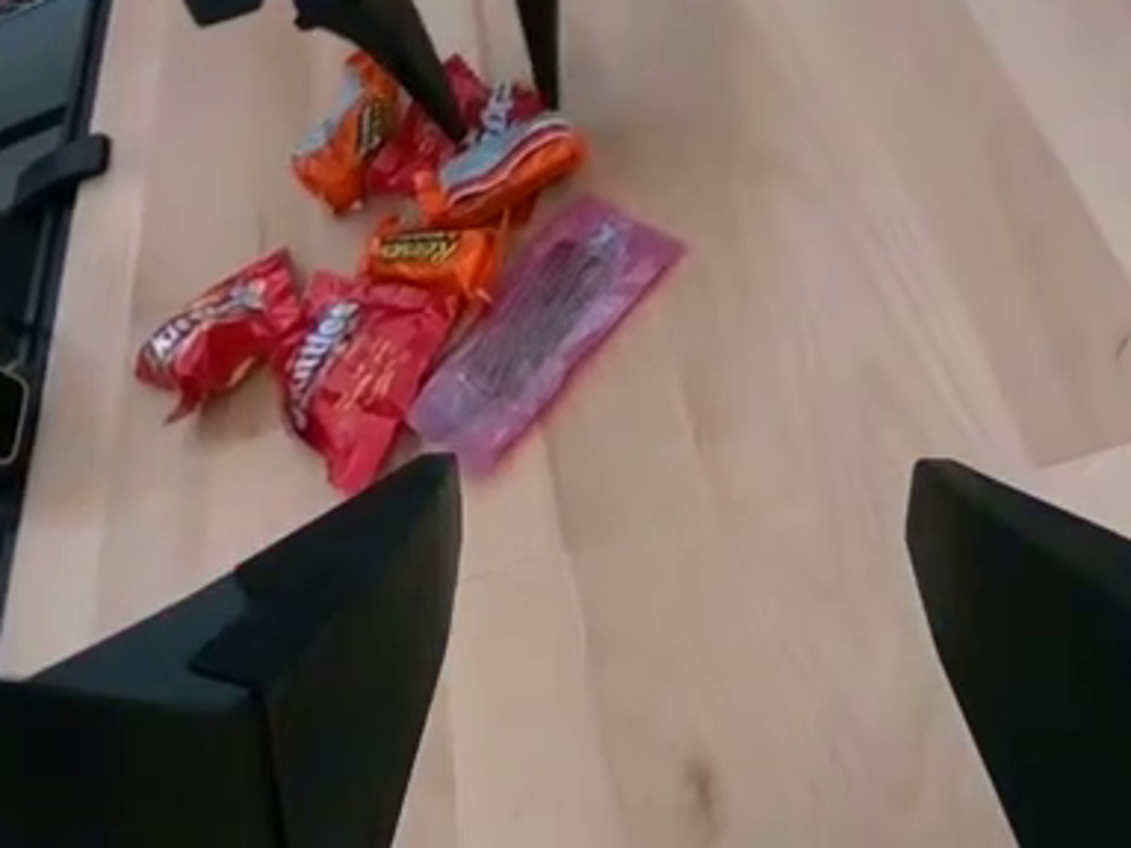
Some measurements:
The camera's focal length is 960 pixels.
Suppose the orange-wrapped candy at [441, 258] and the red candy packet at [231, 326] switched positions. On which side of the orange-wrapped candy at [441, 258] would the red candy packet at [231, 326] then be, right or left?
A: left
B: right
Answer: B: right
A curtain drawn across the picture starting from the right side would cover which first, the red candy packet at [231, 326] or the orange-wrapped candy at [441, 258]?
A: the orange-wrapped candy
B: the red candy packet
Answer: A: the orange-wrapped candy
